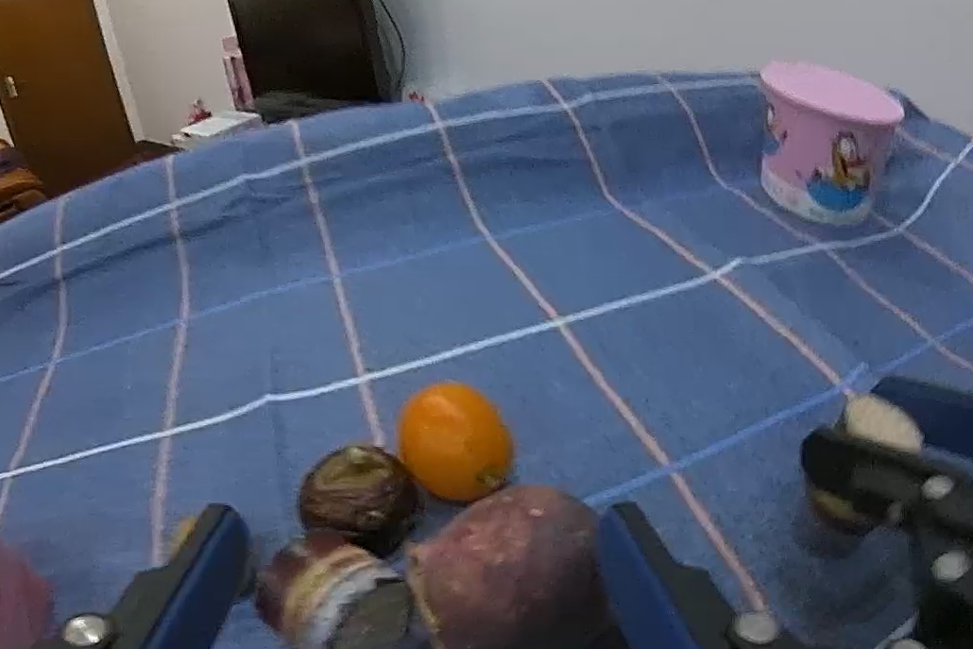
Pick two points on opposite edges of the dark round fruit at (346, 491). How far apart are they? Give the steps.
Real size ≈ 3.7 cm
Edges: (303, 476), (415, 515)
Apparent size = √((415 − 303)² + (515 − 476)²) = 119 px
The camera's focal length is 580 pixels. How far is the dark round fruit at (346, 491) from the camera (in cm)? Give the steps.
Distance = focal length × real size ÷ apparent size = 580 × 3.7 ÷ 119 = 18.0 cm
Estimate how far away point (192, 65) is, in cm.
262.5
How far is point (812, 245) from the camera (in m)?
0.28
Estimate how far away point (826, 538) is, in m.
0.14
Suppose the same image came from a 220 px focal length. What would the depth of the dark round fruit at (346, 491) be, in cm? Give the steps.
Distance = focal length × real size ÷ apparent size = 220 × 3.7 ÷ 119 = 6.8 cm
